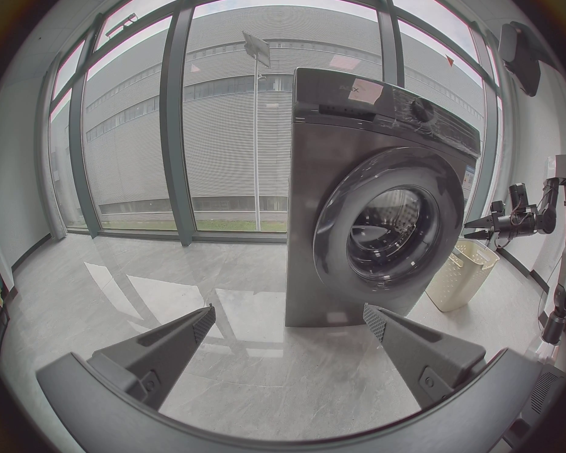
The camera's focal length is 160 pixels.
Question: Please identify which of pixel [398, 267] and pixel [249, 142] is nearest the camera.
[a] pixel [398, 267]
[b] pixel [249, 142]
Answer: [a]

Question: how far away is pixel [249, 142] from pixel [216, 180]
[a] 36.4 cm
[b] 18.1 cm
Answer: [a]

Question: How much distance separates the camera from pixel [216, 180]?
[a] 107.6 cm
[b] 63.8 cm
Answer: [a]

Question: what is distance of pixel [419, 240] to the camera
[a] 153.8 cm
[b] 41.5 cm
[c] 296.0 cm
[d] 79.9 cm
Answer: [b]

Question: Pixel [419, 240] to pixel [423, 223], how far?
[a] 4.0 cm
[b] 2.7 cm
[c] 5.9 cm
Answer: [c]

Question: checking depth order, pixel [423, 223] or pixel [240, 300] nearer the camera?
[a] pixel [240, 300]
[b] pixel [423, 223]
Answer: [b]

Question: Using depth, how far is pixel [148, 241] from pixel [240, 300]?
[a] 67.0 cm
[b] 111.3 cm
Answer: [b]

